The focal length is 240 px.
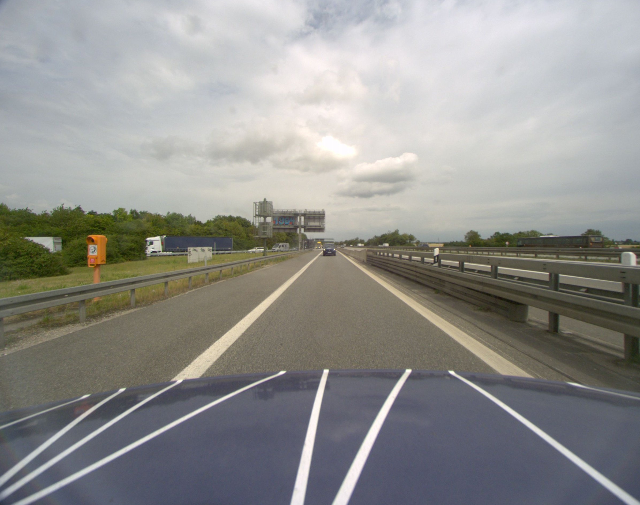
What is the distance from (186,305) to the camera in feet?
23.7

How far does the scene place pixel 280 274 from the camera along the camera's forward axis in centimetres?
1417

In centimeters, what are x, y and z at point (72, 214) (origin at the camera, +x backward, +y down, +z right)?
(-4838, -726, -4781)

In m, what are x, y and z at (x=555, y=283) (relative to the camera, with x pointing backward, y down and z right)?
(-3.53, 0.45, 3.51)

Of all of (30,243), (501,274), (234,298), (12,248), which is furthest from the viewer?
(30,243)

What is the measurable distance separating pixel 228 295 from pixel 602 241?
5225cm

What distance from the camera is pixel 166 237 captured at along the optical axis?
47.0m

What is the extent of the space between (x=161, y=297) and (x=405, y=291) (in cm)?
820

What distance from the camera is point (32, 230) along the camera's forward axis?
45.7 m

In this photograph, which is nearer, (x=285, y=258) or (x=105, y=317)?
(x=105, y=317)

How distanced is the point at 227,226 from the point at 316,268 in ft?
186

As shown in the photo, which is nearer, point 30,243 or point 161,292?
point 161,292

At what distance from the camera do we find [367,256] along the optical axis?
19.3 m

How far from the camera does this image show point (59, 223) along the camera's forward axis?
47.1m

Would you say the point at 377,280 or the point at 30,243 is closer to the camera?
the point at 377,280

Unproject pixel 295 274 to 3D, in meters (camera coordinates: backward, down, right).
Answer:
(-14.09, 1.24, -1.38)

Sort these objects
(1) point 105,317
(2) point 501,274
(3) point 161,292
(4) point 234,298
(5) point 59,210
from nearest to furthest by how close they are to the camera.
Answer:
(2) point 501,274, (1) point 105,317, (4) point 234,298, (3) point 161,292, (5) point 59,210

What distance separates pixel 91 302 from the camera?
550cm

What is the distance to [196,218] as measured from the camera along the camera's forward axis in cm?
7983

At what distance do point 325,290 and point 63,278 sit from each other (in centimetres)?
1840

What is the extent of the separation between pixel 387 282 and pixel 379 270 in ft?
14.7

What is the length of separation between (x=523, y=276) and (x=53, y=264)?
25.4 meters

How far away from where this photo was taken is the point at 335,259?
85.0 feet
